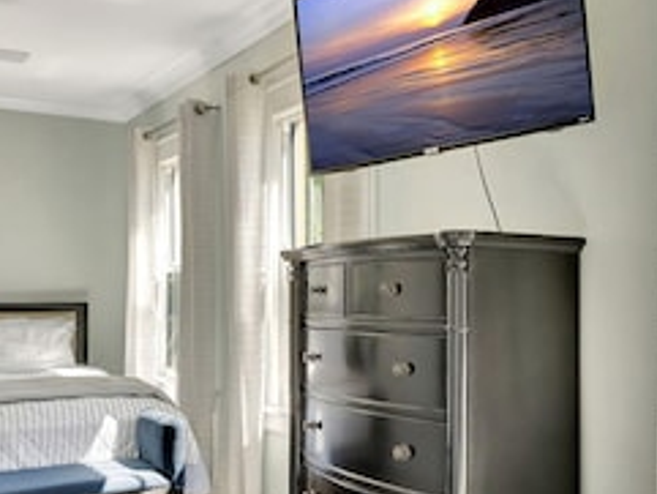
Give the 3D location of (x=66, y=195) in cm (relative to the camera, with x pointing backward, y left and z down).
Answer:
(-606, 183, -36)

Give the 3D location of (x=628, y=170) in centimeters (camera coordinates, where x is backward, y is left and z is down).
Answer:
(-219, -79, -20)

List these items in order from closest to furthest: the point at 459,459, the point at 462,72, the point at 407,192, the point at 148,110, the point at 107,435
the point at 459,459
the point at 462,72
the point at 407,192
the point at 107,435
the point at 148,110

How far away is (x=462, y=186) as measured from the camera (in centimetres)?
283

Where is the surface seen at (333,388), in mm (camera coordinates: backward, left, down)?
(-2521, -20, 423)

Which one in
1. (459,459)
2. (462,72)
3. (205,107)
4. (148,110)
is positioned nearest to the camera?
(459,459)

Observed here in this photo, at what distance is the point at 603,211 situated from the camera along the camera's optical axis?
226 cm

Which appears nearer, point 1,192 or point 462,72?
point 462,72

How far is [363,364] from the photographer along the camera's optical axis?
7.83 feet

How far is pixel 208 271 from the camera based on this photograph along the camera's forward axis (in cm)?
456

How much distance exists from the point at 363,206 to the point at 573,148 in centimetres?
108

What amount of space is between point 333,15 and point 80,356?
3867mm

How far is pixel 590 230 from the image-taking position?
230 cm

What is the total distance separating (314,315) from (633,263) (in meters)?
0.97

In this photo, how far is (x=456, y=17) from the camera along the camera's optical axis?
2387mm

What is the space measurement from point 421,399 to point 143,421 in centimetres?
196

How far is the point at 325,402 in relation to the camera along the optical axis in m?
2.56

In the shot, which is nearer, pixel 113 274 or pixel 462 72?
pixel 462 72

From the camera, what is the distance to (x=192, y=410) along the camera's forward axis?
4.50 meters

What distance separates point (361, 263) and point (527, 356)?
0.54 metres

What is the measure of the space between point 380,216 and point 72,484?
160cm

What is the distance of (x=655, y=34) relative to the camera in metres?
2.13

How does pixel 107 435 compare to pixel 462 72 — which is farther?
pixel 107 435
